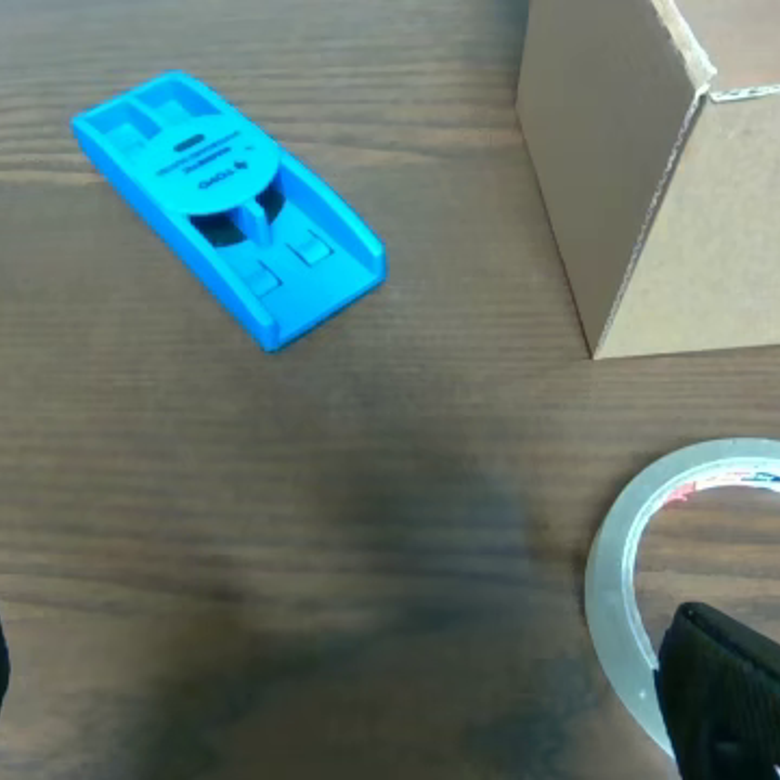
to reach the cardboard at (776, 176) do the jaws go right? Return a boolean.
true
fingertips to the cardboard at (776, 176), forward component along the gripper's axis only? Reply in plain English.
About 10.0 centimeters, forward only.
